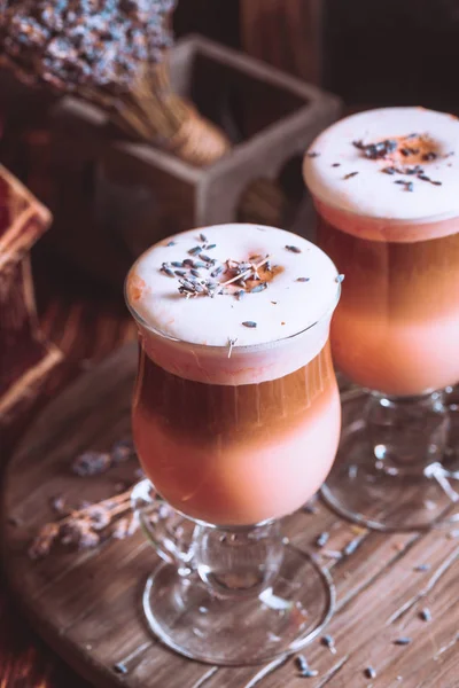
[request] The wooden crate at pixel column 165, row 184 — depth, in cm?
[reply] approximately 83.3cm
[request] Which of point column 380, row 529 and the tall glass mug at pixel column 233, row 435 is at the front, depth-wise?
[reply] the tall glass mug at pixel column 233, row 435
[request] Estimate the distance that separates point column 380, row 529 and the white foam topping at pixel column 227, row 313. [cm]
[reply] approximately 16.7cm
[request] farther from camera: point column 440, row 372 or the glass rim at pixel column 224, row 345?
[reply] point column 440, row 372
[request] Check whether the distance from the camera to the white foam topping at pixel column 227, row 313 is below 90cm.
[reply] yes
